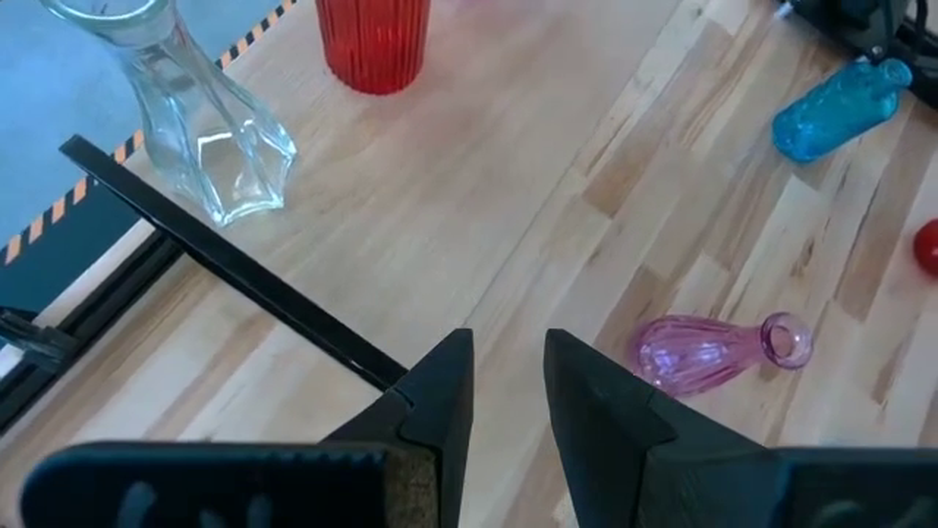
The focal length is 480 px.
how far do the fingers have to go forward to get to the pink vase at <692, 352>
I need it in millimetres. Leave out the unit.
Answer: 217
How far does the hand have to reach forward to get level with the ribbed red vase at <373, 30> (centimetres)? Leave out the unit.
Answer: 17.0
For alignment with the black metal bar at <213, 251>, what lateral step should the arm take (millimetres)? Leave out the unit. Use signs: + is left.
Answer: 128
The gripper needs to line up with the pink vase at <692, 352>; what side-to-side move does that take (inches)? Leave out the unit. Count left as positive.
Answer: -6.1
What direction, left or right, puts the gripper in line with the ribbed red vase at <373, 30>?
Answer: left
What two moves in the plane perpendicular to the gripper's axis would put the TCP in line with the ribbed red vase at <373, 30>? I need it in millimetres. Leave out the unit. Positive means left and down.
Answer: (61, -87)
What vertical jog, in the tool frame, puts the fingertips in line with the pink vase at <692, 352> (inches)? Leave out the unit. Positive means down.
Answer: 5.0
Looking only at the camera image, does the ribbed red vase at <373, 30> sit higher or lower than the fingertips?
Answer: higher
